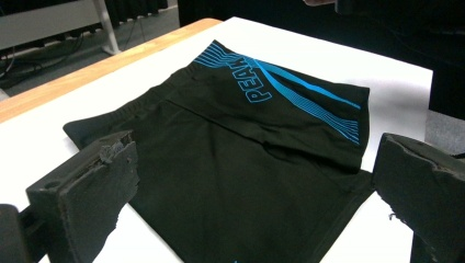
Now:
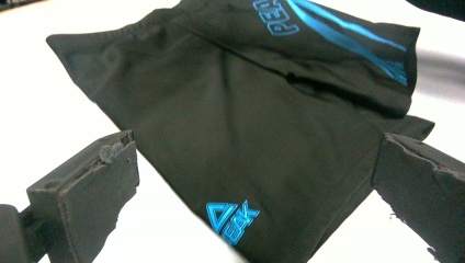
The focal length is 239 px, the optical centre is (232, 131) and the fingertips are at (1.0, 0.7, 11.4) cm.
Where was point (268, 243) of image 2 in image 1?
out of view
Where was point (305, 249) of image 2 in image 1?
out of view
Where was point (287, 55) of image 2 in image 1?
[263, 123]
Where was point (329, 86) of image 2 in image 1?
[297, 150]
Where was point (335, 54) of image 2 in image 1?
[300, 120]
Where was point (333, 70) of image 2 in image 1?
[300, 137]
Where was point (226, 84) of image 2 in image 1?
[214, 156]
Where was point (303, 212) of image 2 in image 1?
out of view
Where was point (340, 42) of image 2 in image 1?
[305, 106]
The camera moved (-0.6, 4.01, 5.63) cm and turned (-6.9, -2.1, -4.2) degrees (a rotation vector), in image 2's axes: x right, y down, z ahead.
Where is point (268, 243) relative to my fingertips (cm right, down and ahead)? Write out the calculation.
In image 1: out of view, so can't triangulate
Depth ≈ 14.9 cm
Right of the camera = (x - centre x) · depth / focal length = (268 - 232) · 14.9 / 239 = 2.2 cm
Down from the camera = (y - centre y) · depth / focal length = (243 - 131) · 14.9 / 239 = 7.0 cm
From the fingertips = (right, down, depth) - fingertips = (2.2, 7.0, 14.9) - (1.0, 0.7, 11.4) = (1.2, 6.3, 3.5) cm
Between the fingers? no
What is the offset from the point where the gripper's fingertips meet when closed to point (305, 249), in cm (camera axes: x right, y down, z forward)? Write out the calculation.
In image 1: out of view, so can't triangulate
Depth ≈ 15.0 cm
Right of the camera = (x - centre x) · depth / focal length = (305 - 232) · 15.0 / 239 = 4.6 cm
Down from the camera = (y - centre y) · depth / focal length = (249 - 131) · 15.0 / 239 = 7.4 cm
From the fingertips = (right, down, depth) - fingertips = (4.6, 7.4, 15.0) - (1.0, 0.7, 11.4) = (3.6, 6.7, 3.6) cm
Between the fingers? no
